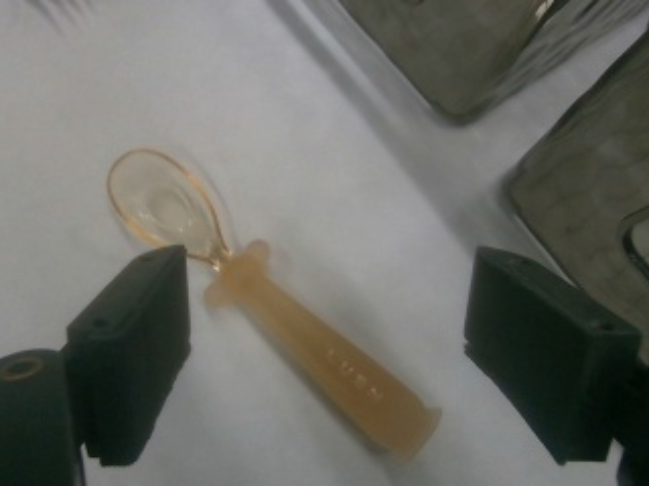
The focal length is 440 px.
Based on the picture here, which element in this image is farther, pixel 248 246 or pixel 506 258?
pixel 248 246

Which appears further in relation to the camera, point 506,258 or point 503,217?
point 503,217

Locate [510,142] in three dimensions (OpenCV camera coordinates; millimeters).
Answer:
(70, -38, 174)

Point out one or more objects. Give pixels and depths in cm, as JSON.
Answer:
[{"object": "amber spoon", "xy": [264, 304], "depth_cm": 14.2}]

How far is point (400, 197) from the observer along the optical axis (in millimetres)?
164

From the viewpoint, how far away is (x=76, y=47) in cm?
17.3

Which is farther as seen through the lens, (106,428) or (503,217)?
(503,217)

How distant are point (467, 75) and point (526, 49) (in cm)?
1.8

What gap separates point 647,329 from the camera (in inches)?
5.49

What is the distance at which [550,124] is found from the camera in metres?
0.177

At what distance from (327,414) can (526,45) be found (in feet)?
0.417

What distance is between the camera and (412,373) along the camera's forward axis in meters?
0.147

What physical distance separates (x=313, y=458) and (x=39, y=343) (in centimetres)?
9.8

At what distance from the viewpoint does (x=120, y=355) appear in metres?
0.063

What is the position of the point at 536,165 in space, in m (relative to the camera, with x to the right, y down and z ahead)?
(0.067, -0.025, 0.145)

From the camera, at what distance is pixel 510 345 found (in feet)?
0.281

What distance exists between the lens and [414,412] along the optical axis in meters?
0.129

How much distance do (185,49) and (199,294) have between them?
0.102 m
